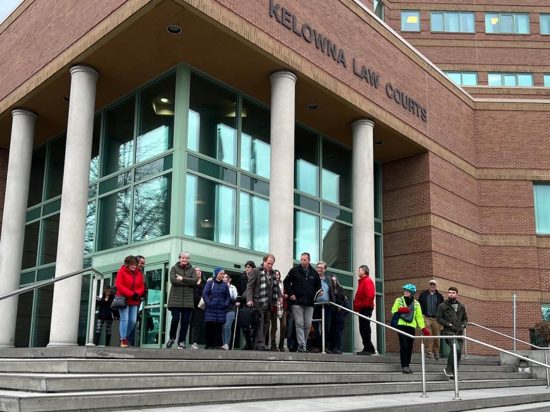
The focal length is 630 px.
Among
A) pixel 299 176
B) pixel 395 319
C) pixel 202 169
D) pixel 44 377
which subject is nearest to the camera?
pixel 44 377

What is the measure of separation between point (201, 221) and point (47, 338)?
6597 millimetres

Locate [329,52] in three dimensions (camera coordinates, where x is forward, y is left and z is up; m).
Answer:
(16.08, -1.41, 3.96)

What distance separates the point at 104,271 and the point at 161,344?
116 inches

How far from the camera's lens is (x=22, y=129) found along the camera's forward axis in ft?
56.5

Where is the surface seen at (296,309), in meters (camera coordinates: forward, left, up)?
(11.51, -0.40, -1.90)

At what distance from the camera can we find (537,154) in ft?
73.8

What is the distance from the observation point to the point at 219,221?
1478 centimetres

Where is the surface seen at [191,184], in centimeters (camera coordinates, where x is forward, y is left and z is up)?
(1432, 191, 49)

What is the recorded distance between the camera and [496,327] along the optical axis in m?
21.2

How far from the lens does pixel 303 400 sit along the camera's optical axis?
7.76 m

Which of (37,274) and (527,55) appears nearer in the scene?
(37,274)

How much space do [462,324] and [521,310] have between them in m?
11.6

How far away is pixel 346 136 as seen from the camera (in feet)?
62.7

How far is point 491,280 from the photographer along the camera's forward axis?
2152 centimetres

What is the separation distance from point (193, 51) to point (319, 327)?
6.79m

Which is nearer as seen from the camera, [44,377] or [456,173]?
[44,377]

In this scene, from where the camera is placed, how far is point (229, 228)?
15.0 m

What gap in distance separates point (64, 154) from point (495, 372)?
535 inches

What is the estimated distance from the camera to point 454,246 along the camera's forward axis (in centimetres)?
2020

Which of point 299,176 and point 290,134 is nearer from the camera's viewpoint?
point 290,134

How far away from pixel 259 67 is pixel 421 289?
8.62 metres

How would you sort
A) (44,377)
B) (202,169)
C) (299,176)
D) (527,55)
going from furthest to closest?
(527,55), (299,176), (202,169), (44,377)
